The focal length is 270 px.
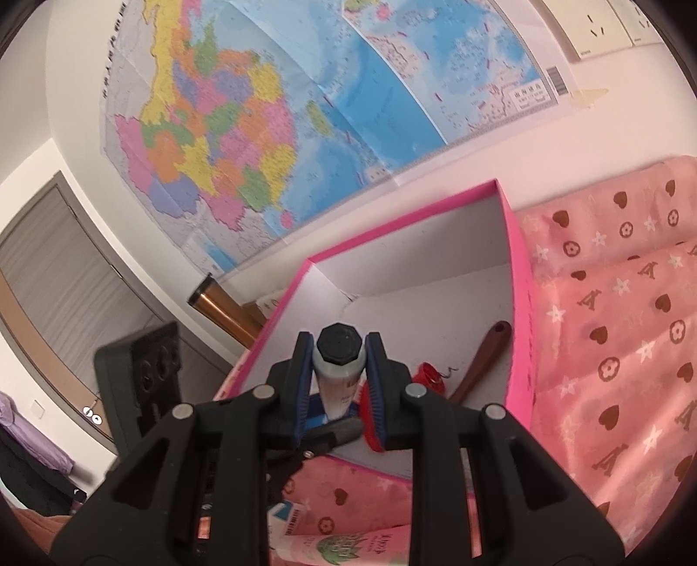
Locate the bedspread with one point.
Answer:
(610, 327)

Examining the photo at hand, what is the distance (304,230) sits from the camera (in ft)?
1.412

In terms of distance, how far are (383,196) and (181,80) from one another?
37.9cm

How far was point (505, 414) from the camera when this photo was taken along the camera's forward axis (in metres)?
0.062

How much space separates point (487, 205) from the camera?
223 millimetres

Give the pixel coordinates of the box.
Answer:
[518, 261]

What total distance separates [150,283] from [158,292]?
0.235 ft

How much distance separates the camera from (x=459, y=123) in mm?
216

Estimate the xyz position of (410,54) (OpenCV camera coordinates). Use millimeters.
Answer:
(68, -207, 184)

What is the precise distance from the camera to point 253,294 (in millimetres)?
704

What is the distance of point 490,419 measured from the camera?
0.202ft

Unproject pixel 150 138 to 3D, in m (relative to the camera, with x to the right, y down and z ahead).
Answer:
(-0.412, -0.297, 0.427)

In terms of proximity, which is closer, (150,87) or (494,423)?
(494,423)

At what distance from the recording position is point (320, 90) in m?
0.248

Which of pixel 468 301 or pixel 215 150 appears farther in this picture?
pixel 215 150

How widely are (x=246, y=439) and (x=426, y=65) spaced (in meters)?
0.292

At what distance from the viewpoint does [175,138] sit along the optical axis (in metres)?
0.398

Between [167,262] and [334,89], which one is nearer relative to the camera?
[334,89]

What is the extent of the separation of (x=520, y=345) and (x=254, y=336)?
1.846ft

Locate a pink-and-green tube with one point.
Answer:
[343,544]
